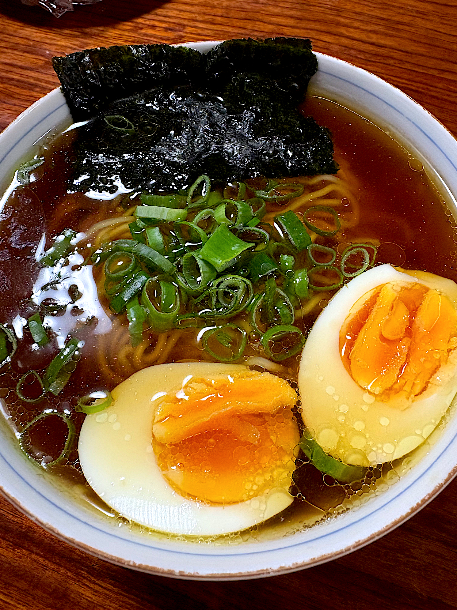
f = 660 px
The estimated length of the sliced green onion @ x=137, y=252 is 2.2 cm.
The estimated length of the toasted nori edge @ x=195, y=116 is 7.5 cm.
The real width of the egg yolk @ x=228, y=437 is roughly 3.2 cm.
